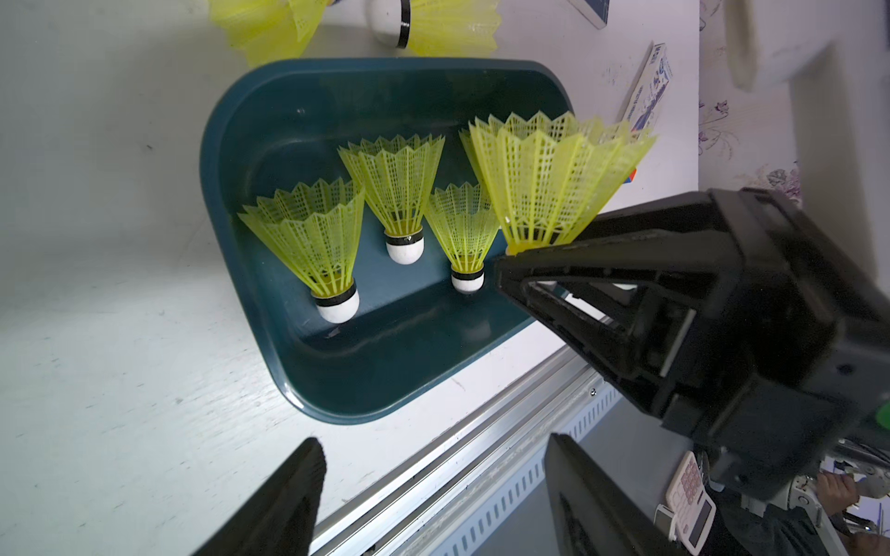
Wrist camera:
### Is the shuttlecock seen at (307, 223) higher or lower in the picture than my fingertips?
higher

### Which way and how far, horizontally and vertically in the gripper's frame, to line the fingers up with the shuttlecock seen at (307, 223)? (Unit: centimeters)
6.1 cm to the left, 4.3 cm up

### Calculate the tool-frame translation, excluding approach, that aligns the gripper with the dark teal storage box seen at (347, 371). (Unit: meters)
0.058 m to the left, 0.051 m down

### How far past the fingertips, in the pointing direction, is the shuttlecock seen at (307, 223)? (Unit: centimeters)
7.6 cm

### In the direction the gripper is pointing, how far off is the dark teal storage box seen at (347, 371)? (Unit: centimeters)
8.6 cm

